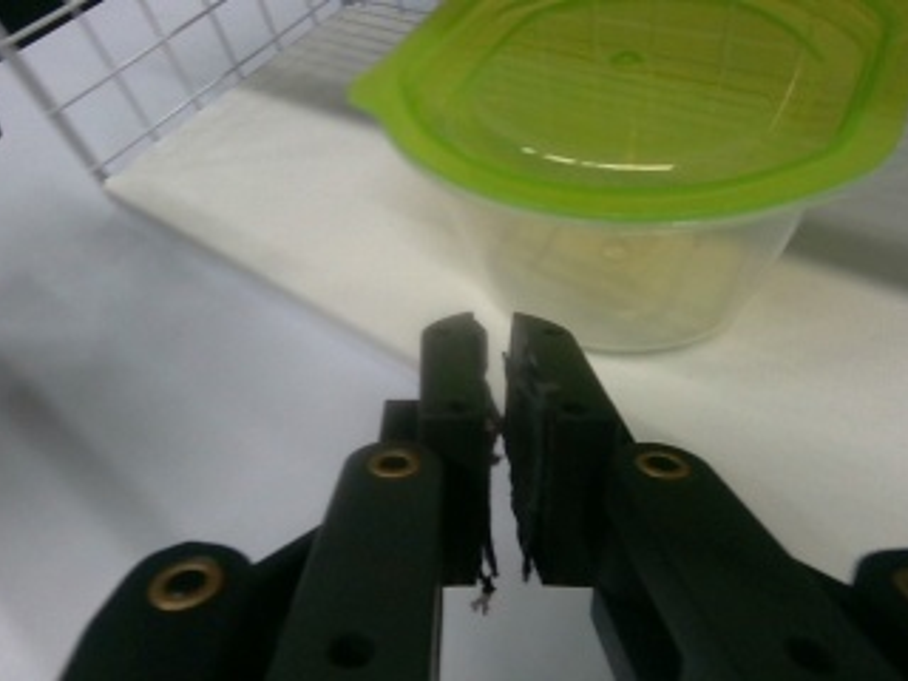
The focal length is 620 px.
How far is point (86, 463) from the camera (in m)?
0.18
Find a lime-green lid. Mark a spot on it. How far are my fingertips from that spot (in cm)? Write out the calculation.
Where the fingertips would meet: pixel (479, 376), depth ≈ 11.2 cm
Lime-green lid: pixel (600, 109), depth ≈ 12.5 cm
Ahead = object depth - fingertip depth = 12.5 - 11.2 = 1.3 cm
Right of the fingertips ≈ 2.6 cm
Down from the fingertips ≈ -5.3 cm
Straight-line distance = sqrt(ahead^2 + right^2 + down^2) = sqrt(1.3^2 + 2.6^2 + (-5.3)^2) = 6.0 cm
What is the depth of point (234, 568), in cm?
5.9
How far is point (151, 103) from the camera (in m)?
0.31
